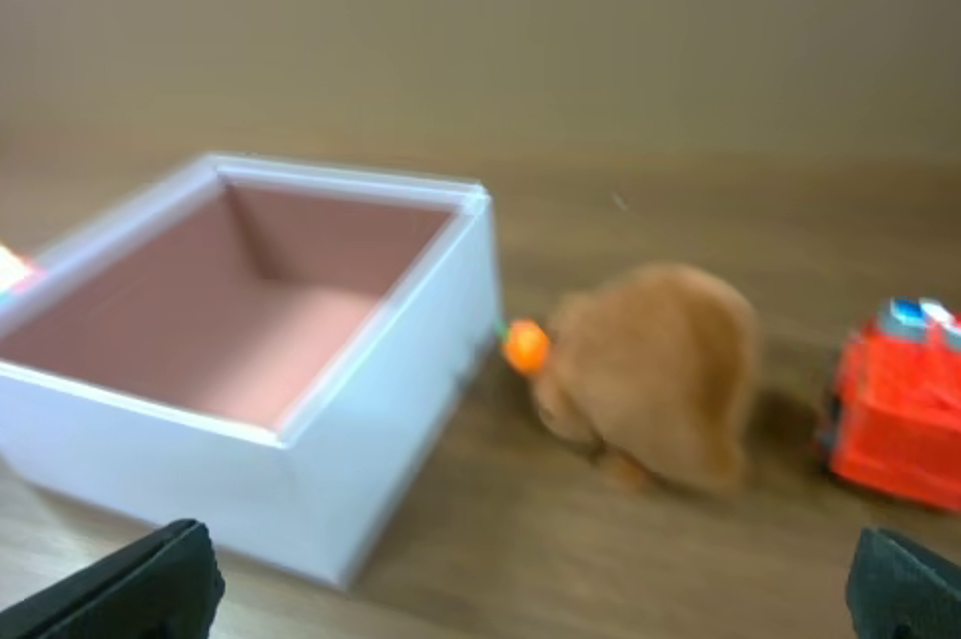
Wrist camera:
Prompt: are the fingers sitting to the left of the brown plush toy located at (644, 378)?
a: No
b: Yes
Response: b

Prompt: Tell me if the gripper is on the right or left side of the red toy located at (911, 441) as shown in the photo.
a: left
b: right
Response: a

